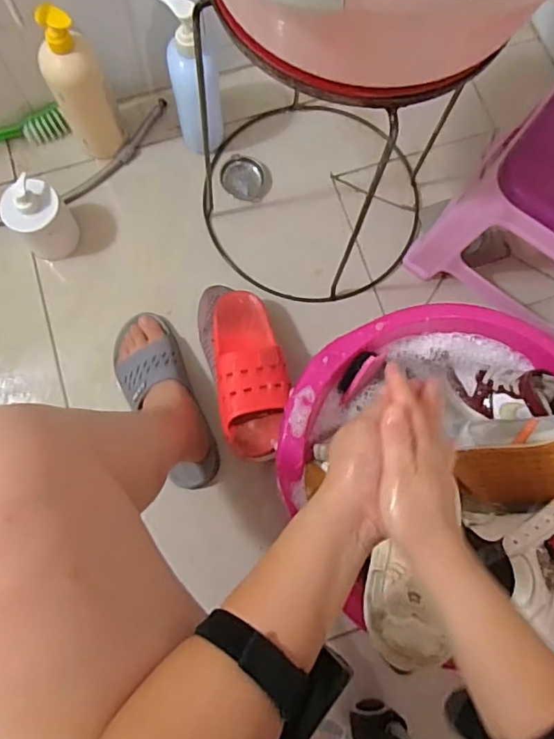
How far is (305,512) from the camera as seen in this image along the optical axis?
41.7 centimetres

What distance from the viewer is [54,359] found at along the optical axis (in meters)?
0.83

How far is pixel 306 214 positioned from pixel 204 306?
239 mm

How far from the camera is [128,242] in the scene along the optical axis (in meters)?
0.88

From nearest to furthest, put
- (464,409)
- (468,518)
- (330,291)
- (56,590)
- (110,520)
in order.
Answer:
1. (56,590)
2. (110,520)
3. (468,518)
4. (464,409)
5. (330,291)

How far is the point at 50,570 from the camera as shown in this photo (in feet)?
1.12

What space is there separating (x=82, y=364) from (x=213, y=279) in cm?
23.9

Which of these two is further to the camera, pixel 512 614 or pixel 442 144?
pixel 442 144

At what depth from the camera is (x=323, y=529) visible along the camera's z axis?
1.310 ft

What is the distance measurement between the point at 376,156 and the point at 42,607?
818 mm

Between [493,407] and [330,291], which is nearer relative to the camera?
[493,407]

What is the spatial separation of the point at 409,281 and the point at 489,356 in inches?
8.07

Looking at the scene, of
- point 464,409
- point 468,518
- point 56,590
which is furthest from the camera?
point 464,409

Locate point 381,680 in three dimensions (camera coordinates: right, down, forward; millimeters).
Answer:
(135, 401, 771)

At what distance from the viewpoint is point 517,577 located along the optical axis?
57.6 centimetres

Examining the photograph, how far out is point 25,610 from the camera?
33.6cm

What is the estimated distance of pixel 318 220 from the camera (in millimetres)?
891

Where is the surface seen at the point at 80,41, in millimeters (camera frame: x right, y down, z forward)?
(-263, -440, 695)

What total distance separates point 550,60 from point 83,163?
0.82 metres

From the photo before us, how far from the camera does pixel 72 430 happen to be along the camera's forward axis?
41.5 centimetres

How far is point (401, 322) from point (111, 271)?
467 millimetres

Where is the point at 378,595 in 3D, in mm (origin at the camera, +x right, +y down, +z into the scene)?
(98, 217, 567)

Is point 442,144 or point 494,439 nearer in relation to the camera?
point 494,439
